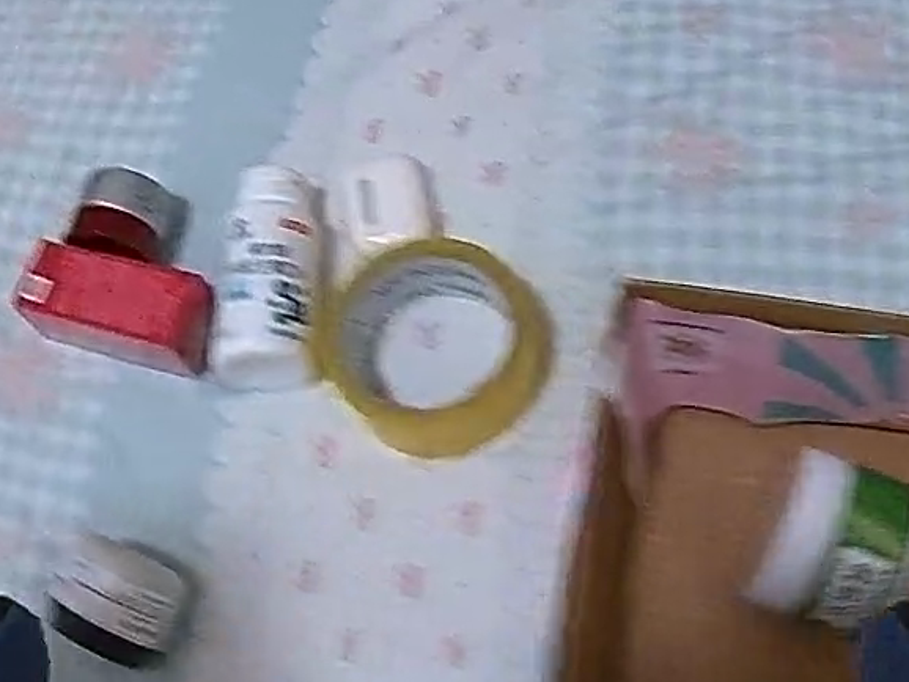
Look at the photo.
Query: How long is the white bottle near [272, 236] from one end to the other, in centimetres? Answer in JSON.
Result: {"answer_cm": 11.3}
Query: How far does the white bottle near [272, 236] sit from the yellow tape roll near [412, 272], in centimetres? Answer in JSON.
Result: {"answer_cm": 6.9}
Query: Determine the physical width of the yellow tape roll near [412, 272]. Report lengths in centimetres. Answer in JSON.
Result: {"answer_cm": 9.3}
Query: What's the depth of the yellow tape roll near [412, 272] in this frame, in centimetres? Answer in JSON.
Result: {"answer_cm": 45.5}
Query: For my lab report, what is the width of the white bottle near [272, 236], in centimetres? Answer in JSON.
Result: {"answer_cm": 4.7}
